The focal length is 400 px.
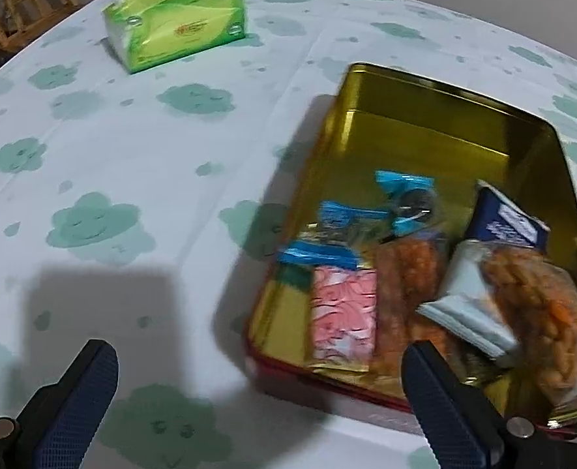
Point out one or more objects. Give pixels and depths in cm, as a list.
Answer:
- tin (418, 106): 29.8 cm
- green tissue pack (177, 21): 34.5 cm
- pink packet (343, 315): 19.0 cm
- pale blue-white packet (464, 302): 16.9 cm
- dark blue packet (506, 220): 21.5 cm
- cloud-print tablecloth (79, 158): 28.5 cm

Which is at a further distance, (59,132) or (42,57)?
(42,57)

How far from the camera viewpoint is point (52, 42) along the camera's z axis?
1.365ft

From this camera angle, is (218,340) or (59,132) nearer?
(218,340)

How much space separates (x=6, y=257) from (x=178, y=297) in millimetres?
133

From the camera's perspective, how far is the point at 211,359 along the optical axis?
0.200m

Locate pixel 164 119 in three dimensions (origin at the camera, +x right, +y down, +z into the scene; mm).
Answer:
(-102, -96, 313)

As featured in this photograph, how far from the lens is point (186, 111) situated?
0.320m

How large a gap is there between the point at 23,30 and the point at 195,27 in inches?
52.44

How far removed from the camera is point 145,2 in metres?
0.336

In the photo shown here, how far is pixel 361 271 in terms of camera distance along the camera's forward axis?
0.683ft

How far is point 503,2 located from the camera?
941 millimetres

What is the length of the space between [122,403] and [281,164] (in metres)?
0.190

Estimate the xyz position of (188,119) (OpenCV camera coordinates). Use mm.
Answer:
(-82, -95, 314)

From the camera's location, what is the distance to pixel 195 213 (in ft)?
0.842

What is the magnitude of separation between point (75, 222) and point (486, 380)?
267mm

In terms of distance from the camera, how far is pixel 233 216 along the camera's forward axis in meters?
0.256
